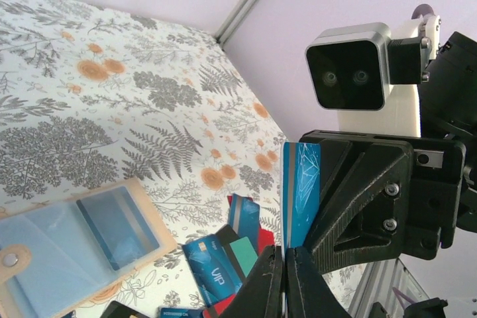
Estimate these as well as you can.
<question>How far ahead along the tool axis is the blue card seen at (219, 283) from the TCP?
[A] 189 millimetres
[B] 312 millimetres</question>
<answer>A</answer>
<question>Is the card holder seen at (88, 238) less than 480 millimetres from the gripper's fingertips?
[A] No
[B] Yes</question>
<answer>B</answer>
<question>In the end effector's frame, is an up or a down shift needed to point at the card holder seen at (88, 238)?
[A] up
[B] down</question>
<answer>B</answer>
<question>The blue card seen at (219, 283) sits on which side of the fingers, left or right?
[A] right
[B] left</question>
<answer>B</answer>
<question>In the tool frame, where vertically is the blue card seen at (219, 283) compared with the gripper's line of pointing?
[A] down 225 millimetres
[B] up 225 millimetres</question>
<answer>A</answer>
